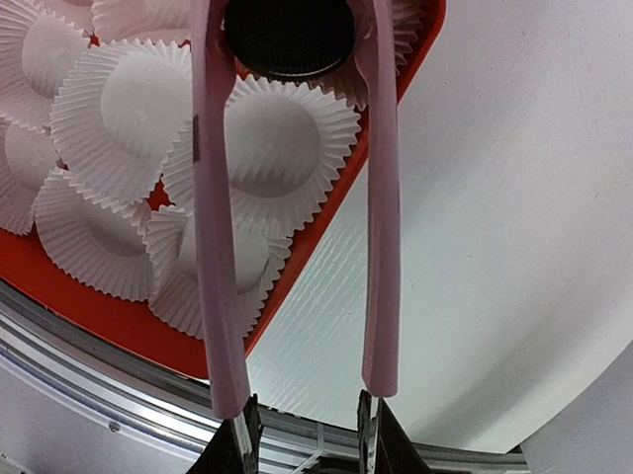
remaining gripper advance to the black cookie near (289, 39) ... 5.1 cm
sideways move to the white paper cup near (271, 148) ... 1.3 cm left
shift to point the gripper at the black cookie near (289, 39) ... 0.5 cm left, then 10.2 cm up
